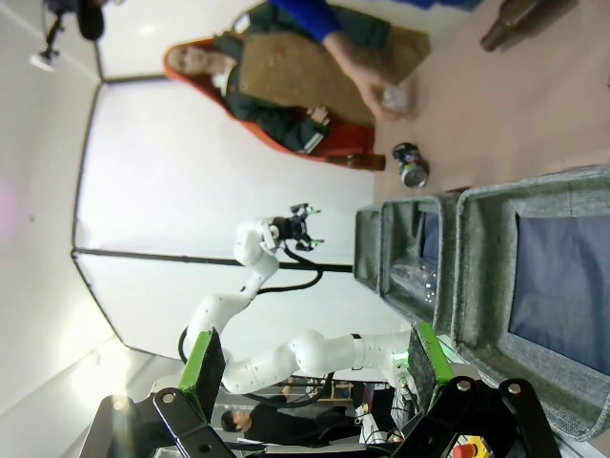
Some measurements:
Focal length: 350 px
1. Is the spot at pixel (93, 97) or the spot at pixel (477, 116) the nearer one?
spot at pixel (477, 116)
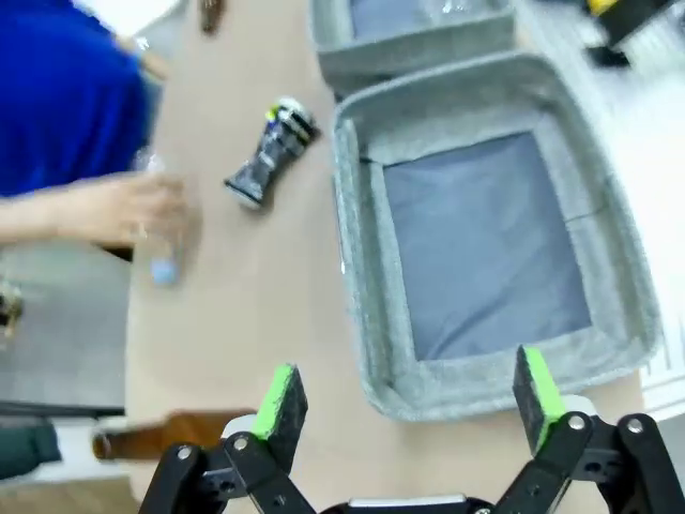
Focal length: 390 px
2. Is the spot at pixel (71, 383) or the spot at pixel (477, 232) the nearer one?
spot at pixel (477, 232)
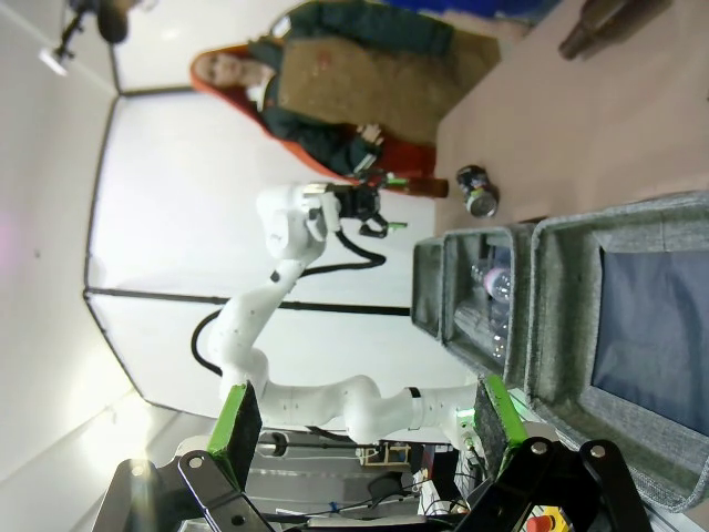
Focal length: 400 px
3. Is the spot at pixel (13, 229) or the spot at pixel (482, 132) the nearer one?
spot at pixel (482, 132)
